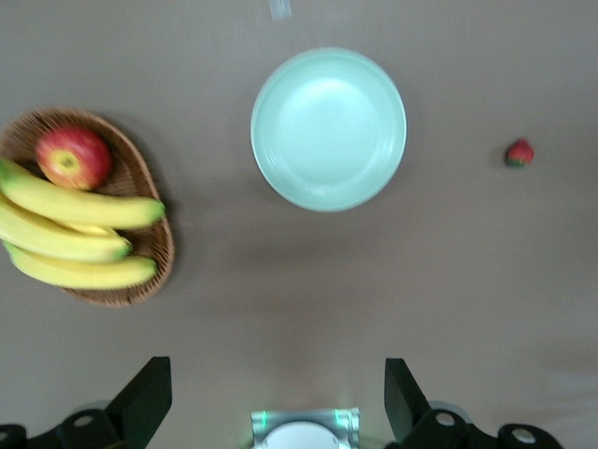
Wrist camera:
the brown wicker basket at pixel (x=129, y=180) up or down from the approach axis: Up
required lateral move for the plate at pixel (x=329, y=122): Right
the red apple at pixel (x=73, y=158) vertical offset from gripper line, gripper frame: Up 0.12 m
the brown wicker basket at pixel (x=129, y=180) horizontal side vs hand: Left
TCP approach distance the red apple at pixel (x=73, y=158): 0.27 m
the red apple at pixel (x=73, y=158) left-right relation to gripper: Left
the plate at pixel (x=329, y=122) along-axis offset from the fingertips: 0.33 m
